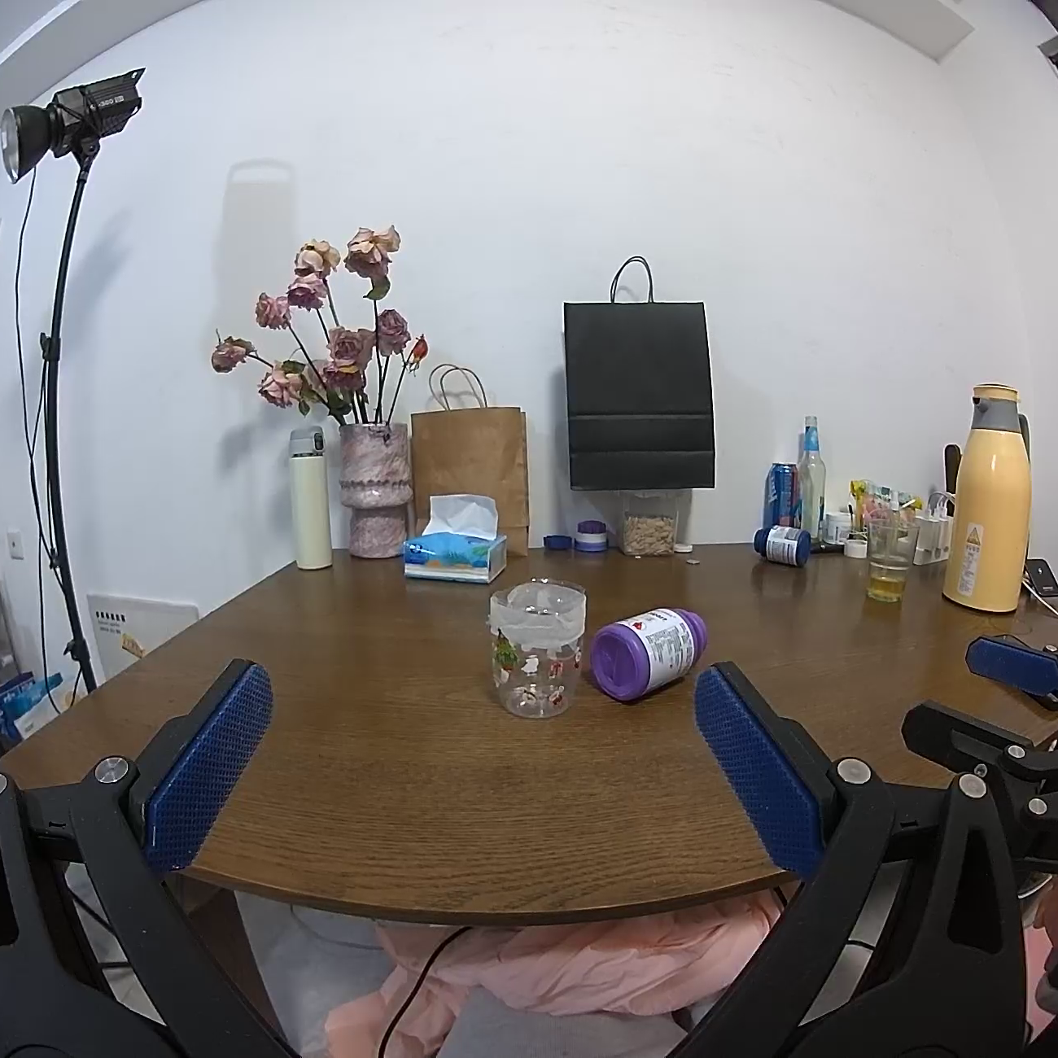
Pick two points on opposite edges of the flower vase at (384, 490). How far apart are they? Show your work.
Actual span ≈ 12.6 cm
Opposite edges: (340, 491), (411, 490)
Apparent span = √((411 − 340)² + (491 − 490)²) = 71 px
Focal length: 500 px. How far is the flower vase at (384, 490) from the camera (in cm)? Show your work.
Depth = focal length × actual span / apparent span = 500 × 12.6 / 71 = 88.7 cm
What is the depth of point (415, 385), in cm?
93.1
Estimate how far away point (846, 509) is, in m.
0.90
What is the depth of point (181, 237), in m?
0.90
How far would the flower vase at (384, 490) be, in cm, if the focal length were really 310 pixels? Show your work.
Depth = focal length × actual span / apparent span = 310 × 12.6 / 71 = 55.0 cm
